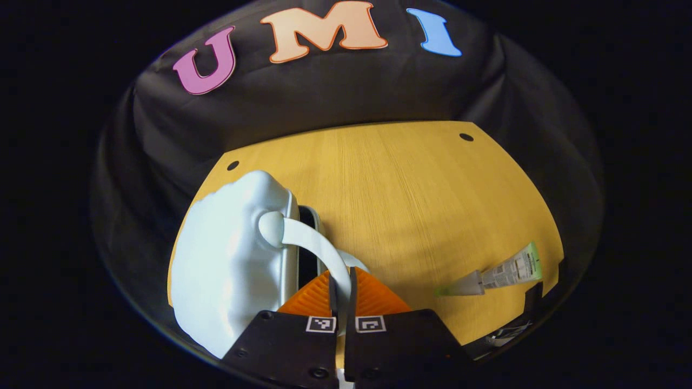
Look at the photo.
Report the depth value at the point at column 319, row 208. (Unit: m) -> About 0.355 m from the camera.
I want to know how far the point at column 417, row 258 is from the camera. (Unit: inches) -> Roughly 10.2 in from the viewpoint.
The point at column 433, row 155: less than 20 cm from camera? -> no
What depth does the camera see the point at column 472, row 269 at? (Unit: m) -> 0.222 m from the camera.
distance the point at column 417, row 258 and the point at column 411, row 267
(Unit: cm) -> 2.1 cm
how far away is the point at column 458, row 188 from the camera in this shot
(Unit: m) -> Estimated at 0.338 m.
